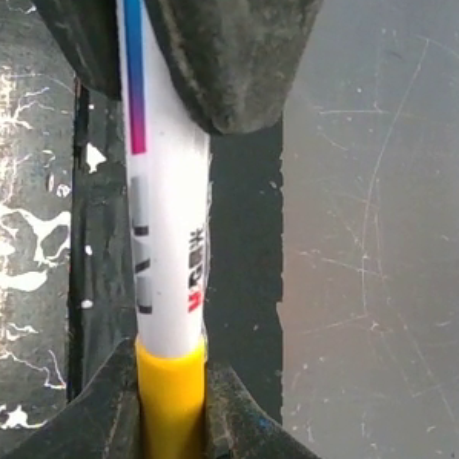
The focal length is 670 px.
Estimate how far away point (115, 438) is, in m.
0.09
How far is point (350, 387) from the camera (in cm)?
40.2
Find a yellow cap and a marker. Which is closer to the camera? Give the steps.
Yellow cap: at (169, 378), depth ≈ 10.4 cm
Marker: at (165, 137), depth ≈ 7.6 cm
Compare the depths: 7.6 < 10.4
Closer to the camera: marker
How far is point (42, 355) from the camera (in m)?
0.31
